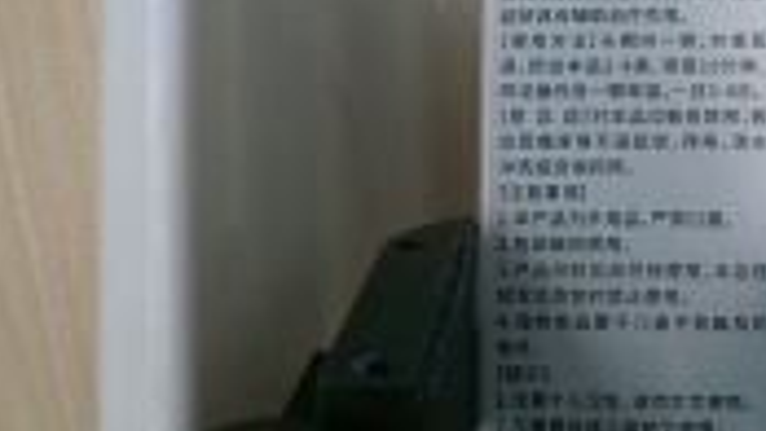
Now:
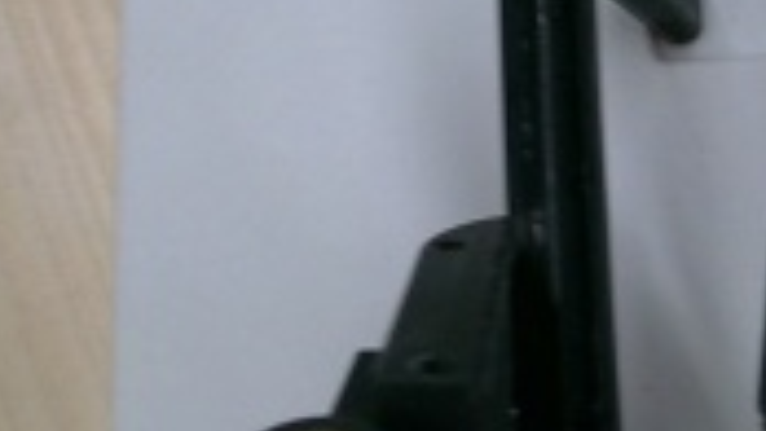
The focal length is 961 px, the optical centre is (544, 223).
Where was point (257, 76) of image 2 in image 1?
out of view
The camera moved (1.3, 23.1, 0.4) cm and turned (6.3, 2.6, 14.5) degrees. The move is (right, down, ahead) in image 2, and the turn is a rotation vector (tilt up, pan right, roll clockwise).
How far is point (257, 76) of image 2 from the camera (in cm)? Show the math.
In image 1: out of view, so can't triangulate
Depth ~ 14.3 cm
